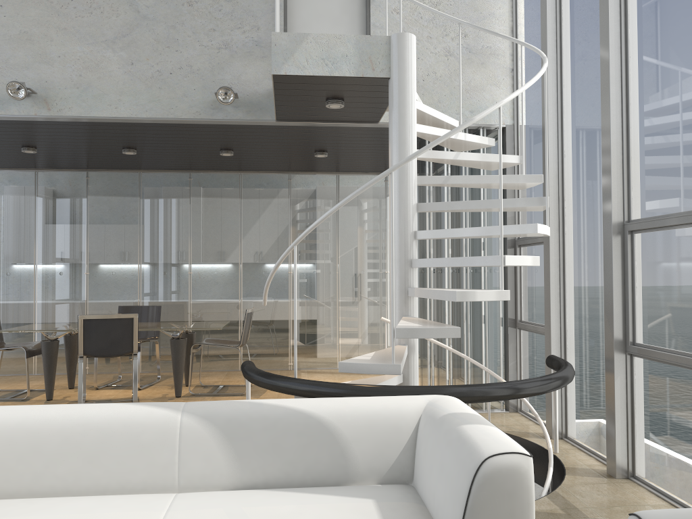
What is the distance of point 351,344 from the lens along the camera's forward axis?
8238 millimetres

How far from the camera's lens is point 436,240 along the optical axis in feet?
19.2

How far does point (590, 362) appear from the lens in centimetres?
431

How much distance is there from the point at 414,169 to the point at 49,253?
572 cm

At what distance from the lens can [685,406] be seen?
3.28 m

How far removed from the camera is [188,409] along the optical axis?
2.67m

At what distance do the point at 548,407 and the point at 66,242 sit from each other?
248 inches

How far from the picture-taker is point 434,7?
5617 mm

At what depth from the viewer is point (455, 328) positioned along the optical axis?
3.31 meters

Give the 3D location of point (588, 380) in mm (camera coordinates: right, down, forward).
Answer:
(1757, 872, 4335)

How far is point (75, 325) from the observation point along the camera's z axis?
6.71 meters

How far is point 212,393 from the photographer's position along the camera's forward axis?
21.2ft

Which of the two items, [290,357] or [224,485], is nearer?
[224,485]

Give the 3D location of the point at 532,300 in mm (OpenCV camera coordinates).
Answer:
(1658, 364, 5338)

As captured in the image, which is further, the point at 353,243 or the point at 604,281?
the point at 353,243

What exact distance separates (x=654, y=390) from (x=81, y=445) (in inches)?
123

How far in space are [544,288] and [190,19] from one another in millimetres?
3878

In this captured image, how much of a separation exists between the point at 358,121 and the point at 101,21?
96.0 inches

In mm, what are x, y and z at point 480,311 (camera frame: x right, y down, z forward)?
(1274, 488, 5662)

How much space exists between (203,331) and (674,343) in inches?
236

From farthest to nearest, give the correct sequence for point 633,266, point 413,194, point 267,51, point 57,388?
point 57,388 → point 267,51 → point 413,194 → point 633,266

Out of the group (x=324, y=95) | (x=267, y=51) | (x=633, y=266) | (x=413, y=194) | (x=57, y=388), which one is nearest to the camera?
(x=633, y=266)

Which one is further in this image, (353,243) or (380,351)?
(353,243)
